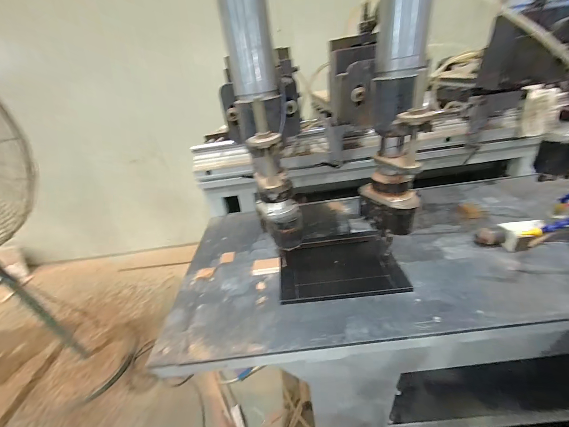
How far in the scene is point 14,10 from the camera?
39.46 inches

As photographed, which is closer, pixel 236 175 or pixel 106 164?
pixel 236 175

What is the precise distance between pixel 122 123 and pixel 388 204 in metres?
1.941

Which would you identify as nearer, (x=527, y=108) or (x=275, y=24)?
(x=527, y=108)

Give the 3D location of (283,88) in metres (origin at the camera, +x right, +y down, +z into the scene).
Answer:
(-0.003, -0.226, 0.437)

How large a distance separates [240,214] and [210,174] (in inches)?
7.56

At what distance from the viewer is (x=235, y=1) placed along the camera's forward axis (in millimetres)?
368

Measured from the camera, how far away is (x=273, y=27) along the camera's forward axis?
51.59 inches

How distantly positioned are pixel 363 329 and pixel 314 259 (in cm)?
20.6

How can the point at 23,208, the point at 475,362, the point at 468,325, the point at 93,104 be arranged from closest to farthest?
1. the point at 468,325
2. the point at 475,362
3. the point at 23,208
4. the point at 93,104

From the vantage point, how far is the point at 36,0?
1063 mm

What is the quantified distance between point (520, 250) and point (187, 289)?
2.638ft

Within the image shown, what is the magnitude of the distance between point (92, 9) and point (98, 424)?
1.990 metres

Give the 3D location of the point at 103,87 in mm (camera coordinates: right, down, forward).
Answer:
(-1149, -799, 1534)

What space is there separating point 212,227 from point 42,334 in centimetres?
138.0

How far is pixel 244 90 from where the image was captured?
43.0 centimetres

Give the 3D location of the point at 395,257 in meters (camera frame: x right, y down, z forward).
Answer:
(0.274, 0.108, 0.595)

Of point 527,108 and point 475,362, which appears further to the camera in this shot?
point 527,108

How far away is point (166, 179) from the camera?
211.9 centimetres

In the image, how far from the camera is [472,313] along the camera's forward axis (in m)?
0.455

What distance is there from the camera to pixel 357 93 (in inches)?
18.81

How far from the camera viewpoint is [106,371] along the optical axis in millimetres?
1183

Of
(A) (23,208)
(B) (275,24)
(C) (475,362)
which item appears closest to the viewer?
(C) (475,362)
